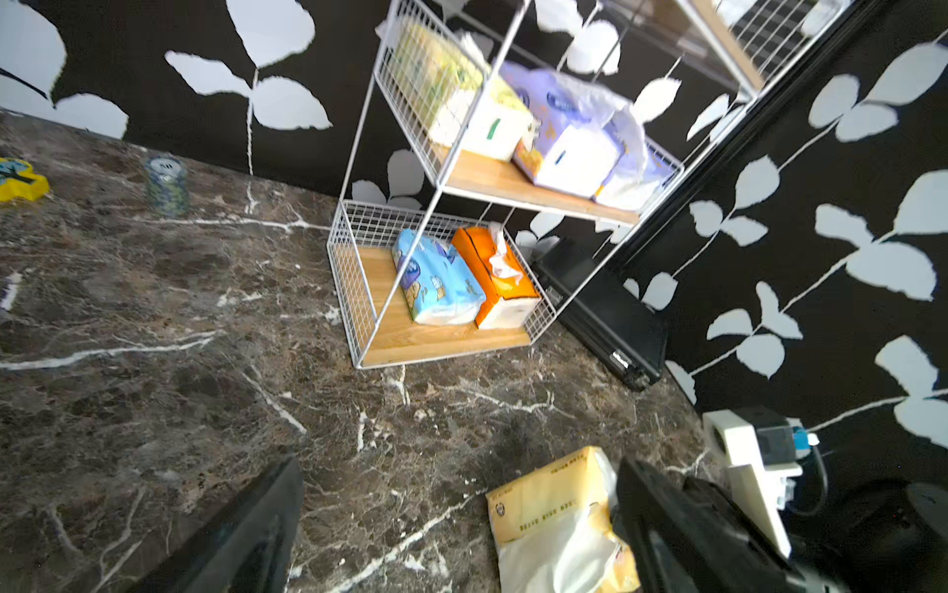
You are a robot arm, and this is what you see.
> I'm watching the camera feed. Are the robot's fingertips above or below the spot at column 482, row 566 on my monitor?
above
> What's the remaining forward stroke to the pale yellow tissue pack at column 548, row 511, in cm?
11.9 cm
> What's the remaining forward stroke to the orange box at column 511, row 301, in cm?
36.6 cm
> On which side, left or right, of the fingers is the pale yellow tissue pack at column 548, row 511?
right
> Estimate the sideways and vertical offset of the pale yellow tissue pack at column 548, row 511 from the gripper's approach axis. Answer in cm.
7.4 cm right, 21.4 cm down
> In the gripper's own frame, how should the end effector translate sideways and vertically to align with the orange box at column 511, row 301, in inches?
2.7 in right, 5.9 in down
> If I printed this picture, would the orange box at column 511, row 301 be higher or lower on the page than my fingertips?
higher
